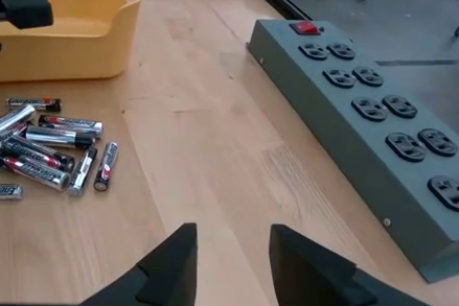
Q1. In a y-up frame laid over the photo, is the y component of the offset vector from the small battery at 101,183 toward the slim dark battery at 44,104 positive or negative?
A1. positive

Q2. When the gripper slides sideways to push the slim dark battery at 44,104, which side of the gripper leads, left or right, from the camera's view?
A2. left

Q3. Sorting the image centre and the slim dark battery at 44,104 by x descending, which comes first, the object or the centre?
A3. the centre

